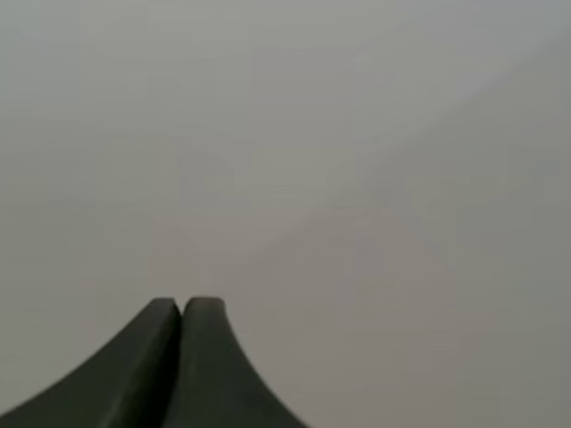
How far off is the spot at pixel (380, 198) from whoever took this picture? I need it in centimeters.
36 cm
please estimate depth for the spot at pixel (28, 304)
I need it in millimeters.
371 mm
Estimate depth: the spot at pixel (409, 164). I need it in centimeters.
35 cm
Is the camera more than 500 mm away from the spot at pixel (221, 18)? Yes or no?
no
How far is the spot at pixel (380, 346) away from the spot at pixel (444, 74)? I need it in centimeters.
17 cm
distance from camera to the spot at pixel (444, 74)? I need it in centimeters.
34 cm
